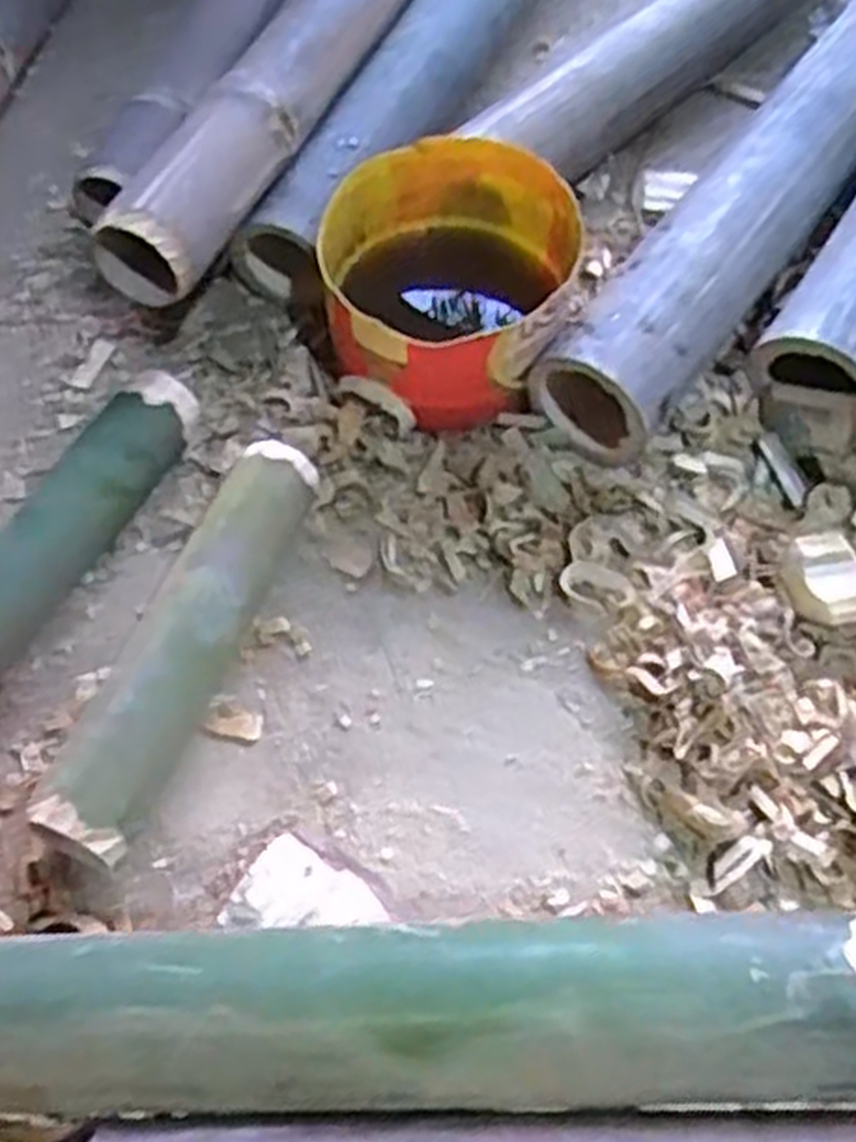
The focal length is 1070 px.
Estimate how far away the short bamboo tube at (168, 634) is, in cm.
55.3
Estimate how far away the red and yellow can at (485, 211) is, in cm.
64.6
